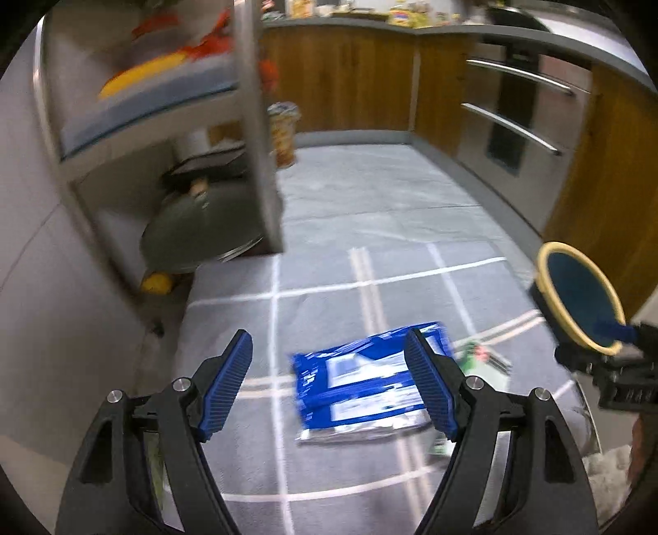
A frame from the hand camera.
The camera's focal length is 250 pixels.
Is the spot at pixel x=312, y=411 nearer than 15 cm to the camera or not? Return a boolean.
false

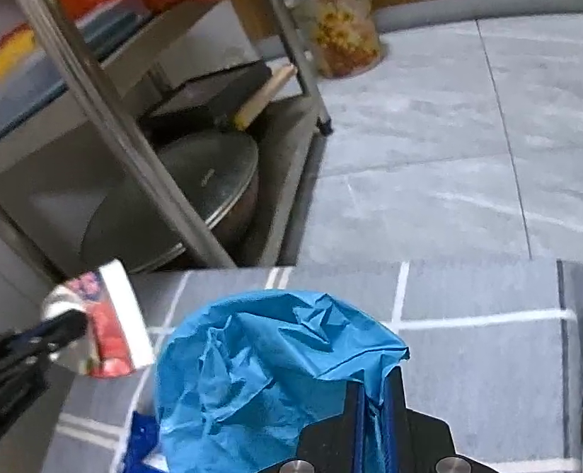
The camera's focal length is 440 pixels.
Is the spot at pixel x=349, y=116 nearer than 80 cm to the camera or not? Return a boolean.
false

